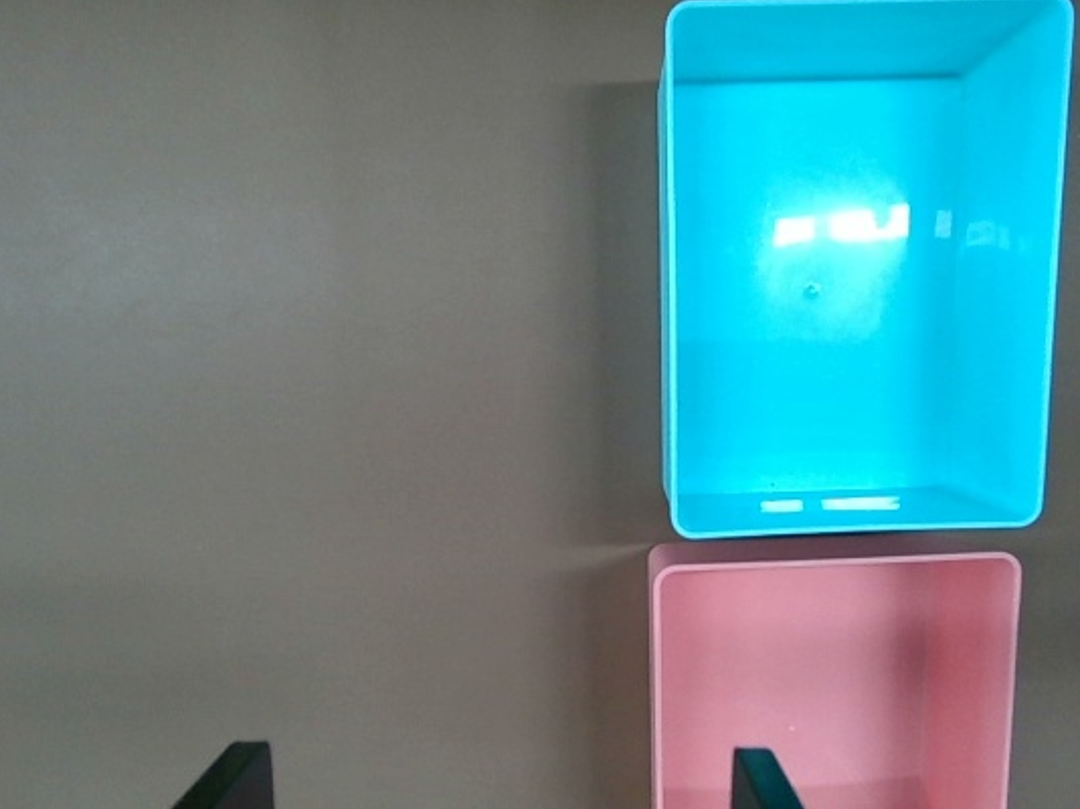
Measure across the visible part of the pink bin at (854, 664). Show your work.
Physical size ≈ 25.3 cm
Edges: (654, 752), (1008, 752)
Size in the image = 1008 − 654 = 354 px
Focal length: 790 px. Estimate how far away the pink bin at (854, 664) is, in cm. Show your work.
Depth = focal length × physical size ÷ size in the image = 790 × 25.3 ÷ 354 = 56.5 cm
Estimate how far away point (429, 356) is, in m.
0.576
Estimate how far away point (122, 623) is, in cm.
60.0
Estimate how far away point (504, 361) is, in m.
0.577
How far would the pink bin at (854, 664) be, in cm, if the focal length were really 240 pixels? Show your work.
Depth = focal length × physical size ÷ size in the image = 240 × 25.3 ÷ 354 = 17.2 cm
